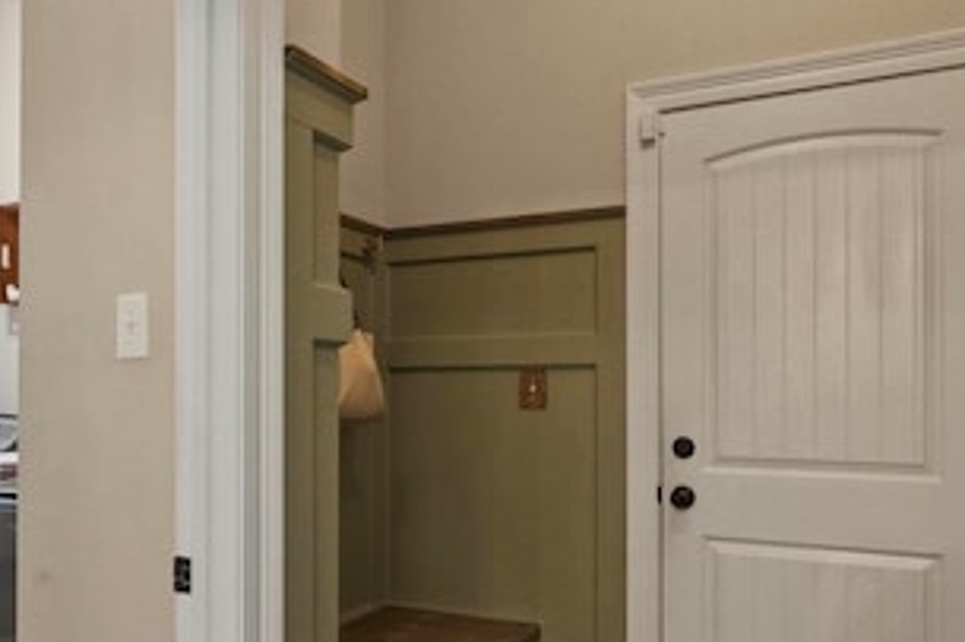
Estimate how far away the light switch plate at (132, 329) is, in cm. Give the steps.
Opposite edges: (132, 292), (132, 359)
True size: about 12.0 cm
Size in pixels = 359 - 292 = 67 px
Focal length: about 820 px
Distance = focal length * true size / size in pixels = 820 * 12.0 / 67 = 146.9 cm
